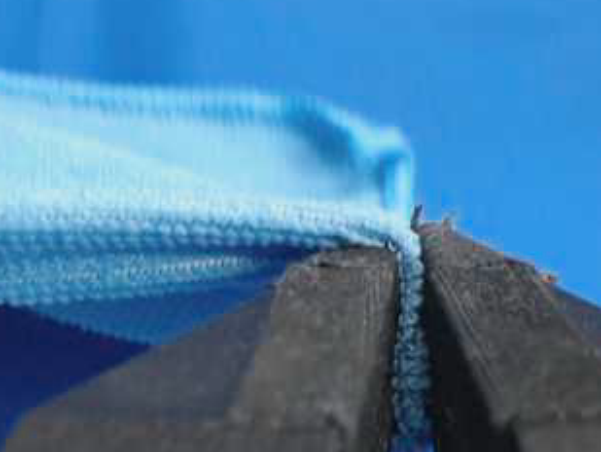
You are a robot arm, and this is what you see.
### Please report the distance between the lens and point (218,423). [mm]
83 millimetres.

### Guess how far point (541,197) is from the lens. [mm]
289 millimetres.

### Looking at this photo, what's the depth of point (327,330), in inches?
4.2 inches.

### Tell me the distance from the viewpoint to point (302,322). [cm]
11.0 centimetres.

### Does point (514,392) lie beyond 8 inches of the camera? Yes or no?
No.

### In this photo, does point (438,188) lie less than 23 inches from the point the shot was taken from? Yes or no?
Yes.

